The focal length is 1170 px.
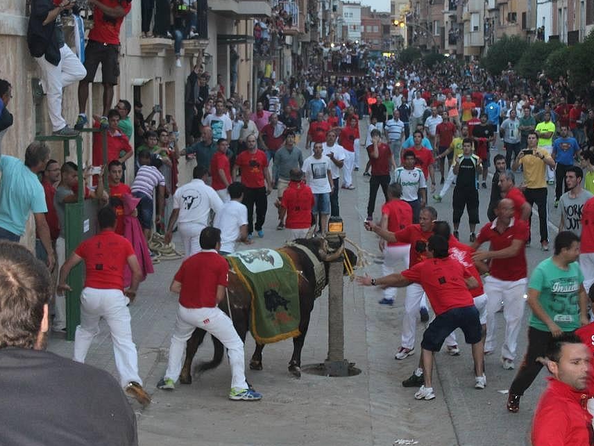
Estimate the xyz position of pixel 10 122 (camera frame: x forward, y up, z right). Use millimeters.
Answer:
(9987, 858, -2452)

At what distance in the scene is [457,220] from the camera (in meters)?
18.0

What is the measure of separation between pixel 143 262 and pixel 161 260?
3.23m

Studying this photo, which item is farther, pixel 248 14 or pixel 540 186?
pixel 248 14

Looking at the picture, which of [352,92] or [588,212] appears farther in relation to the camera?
[352,92]

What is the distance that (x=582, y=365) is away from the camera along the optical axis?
566cm

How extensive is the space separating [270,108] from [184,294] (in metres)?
24.1

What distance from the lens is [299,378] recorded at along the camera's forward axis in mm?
10704

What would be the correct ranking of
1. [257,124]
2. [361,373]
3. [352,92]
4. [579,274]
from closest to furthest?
[579,274] < [361,373] < [257,124] < [352,92]

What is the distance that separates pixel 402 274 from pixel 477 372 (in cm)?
113

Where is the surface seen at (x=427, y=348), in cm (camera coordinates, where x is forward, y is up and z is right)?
(991, -105, 110)

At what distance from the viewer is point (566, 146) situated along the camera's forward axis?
21.0 meters

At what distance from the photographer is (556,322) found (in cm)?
914

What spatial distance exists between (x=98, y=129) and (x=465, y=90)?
48062mm

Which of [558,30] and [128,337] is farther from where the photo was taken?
[558,30]

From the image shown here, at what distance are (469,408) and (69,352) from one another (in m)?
3.88

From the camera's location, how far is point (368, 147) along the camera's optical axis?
64.5 ft

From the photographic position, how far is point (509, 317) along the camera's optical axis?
1092 centimetres

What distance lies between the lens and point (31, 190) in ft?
33.3

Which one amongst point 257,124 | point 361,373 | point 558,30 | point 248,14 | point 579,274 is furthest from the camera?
point 558,30

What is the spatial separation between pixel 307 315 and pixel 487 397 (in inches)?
69.4

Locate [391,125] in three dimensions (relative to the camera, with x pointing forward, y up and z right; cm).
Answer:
(2580, 215, 207)

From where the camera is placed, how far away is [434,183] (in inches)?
990
